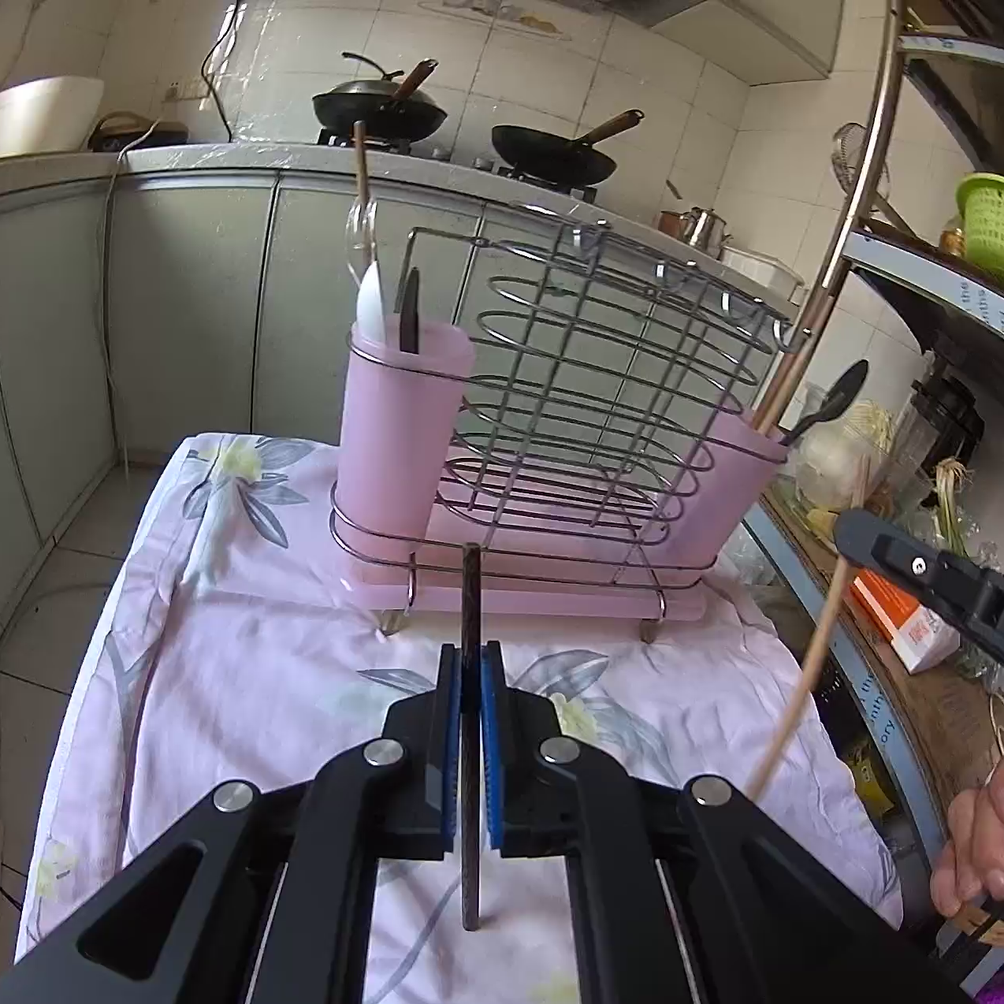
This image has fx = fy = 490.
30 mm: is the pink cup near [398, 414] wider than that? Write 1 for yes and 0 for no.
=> 1
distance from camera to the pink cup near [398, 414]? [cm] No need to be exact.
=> Measured from the camera, the pink cup near [398, 414] is 22 cm away.
